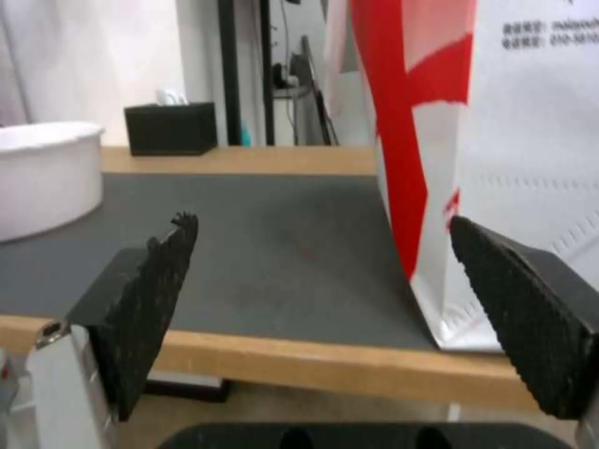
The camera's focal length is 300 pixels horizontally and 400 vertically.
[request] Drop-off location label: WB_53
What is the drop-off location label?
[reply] WB_53
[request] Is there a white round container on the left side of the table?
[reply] Yes, there is.
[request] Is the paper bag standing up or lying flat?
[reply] The paper bag is standing upright on the table.
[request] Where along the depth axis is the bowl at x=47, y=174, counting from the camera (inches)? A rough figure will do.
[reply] 16 inches
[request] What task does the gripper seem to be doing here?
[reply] The open gripper seems to be approaching the table, perhaps to pick up or place something.
